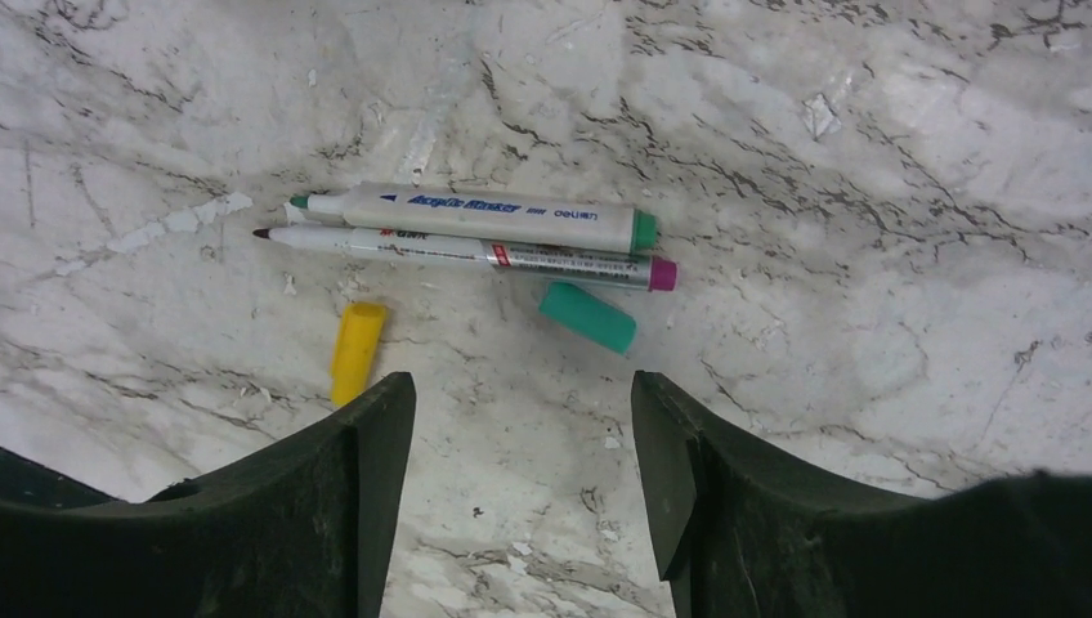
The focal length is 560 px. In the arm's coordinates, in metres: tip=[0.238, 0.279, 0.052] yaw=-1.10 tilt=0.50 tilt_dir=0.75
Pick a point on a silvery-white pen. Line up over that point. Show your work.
Silvery-white pen: pixel (388, 245)
Spot straight below the gripper: (545, 322)
Offset right in the image ≈ -0.047 m
Offset up in the image ≈ 0.027 m
Image right, in the arm's axes = (cos(yaw), sin(yaw)) = (cos(-1.10), sin(-1.10)) = (0.454, -0.891)
Image up, in the arm's axes = (-sin(yaw), cos(yaw)) = (0.891, 0.454)
Move = offset right × image right + offset up × image up = -0.047 × (0.454, -0.891) + 0.027 × (0.891, 0.454) = (0.003, 0.054) m
New position = tip + move = (0.238, 0.279) + (0.003, 0.054) = (0.241, 0.333) m
Length of the move = √(0.003² + 0.054²) = 0.054 m
Lined up before moving (within 0.02 m)? 0.054 ≥ 0.02, so no
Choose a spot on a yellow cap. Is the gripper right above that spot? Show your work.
Yellow cap: pixel (366, 316)
Spot straight below the gripper: (545, 322)
Offset right in the image ≈ -0.058 m
Offset up in the image ≈ 0.003 m
Image right, in the arm's axes = (cos(yaw), sin(yaw)) = (cos(-1.10), sin(-1.10)) = (0.454, -0.891)
Image up, in the arm's axes = (-sin(yaw), cos(yaw)) = (0.891, 0.454)
Move = offset right × image right + offset up × image up = -0.058 × (0.454, -0.891) + 0.003 × (0.891, 0.454) = (-0.024, 0.053) m
New position = tip + move = (0.238, 0.279) + (-0.024, 0.053) = (0.214, 0.332) m
Length of the move = √((-0.024)² + 0.053²) = 0.058 m
Lined up (within 0.02 m)? 0.058 ≥ 0.02, so no
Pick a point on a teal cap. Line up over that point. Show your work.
Teal cap: pixel (571, 305)
Spot straight below the gripper: (545, 322)
Offset right in the image ≈ 0.009 m
Offset up in the image ≈ 0.009 m
Image right, in the arm's axes = (cos(yaw), sin(yaw)) = (cos(-1.10), sin(-1.10)) = (0.454, -0.891)
Image up, in the arm's axes = (-sin(yaw), cos(yaw)) = (0.891, 0.454)
Move = offset right × image right + offset up × image up = 0.009 × (0.454, -0.891) + 0.009 × (0.891, 0.454) = (0.012, -0.004) m
New position = tip + move = (0.238, 0.279) + (0.012, -0.004) = (0.250, 0.275) m
Length of the move = √(0.012² + (-0.004)²) = 0.013 m
Lined up before moving (within 0.02 m)? 0.013 < 0.02, so yes
